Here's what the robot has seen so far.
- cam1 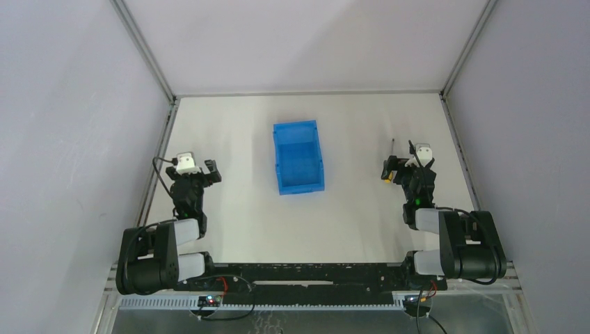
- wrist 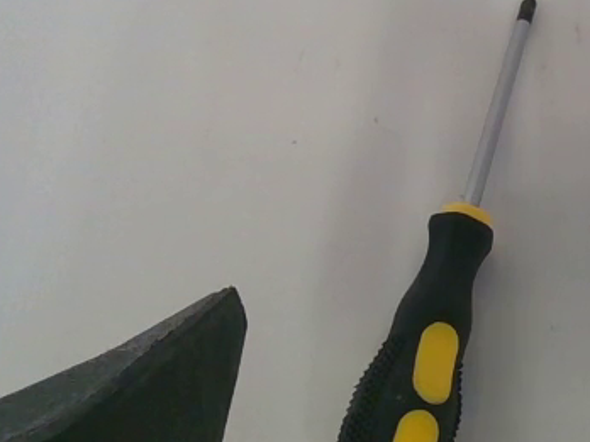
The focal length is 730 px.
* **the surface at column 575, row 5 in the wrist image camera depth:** 26.3 cm
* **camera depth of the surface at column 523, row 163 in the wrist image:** 24.0 cm
